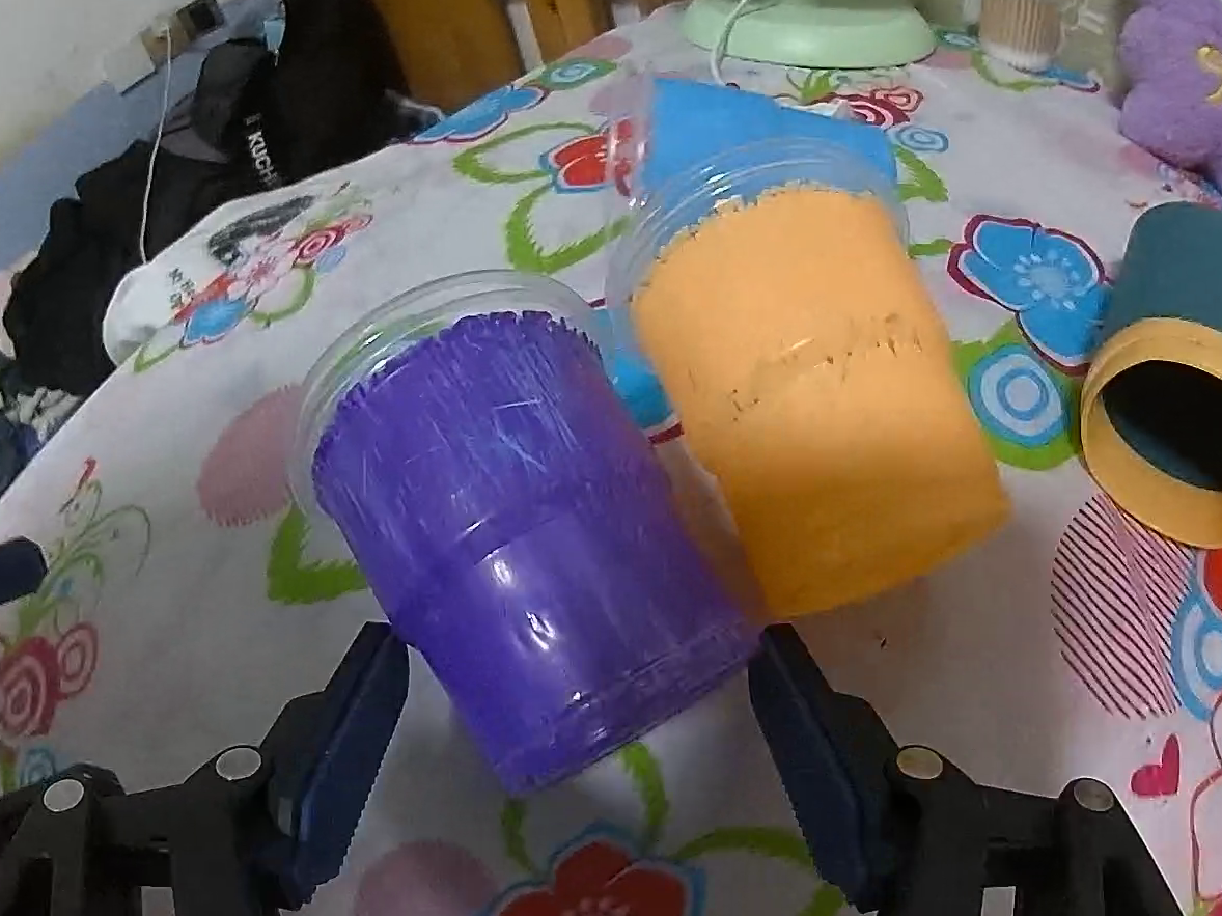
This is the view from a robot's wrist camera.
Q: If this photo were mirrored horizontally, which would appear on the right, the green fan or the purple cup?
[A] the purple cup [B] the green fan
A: A
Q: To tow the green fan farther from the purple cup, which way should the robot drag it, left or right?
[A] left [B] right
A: B
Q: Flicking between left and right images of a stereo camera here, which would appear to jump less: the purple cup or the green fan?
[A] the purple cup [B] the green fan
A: B
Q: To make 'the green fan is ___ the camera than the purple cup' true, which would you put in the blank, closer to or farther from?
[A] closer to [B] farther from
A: B
